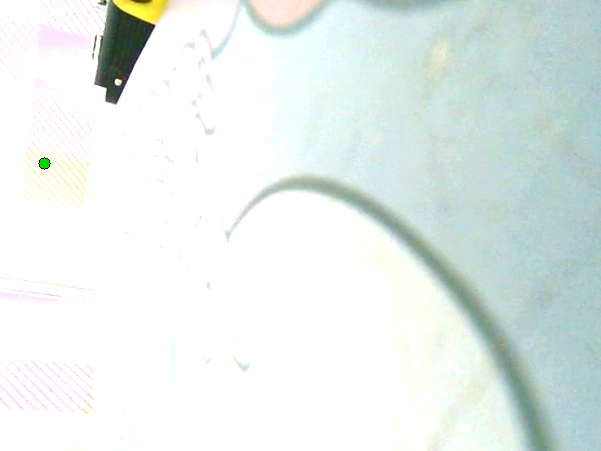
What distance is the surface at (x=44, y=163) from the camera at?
~669 mm
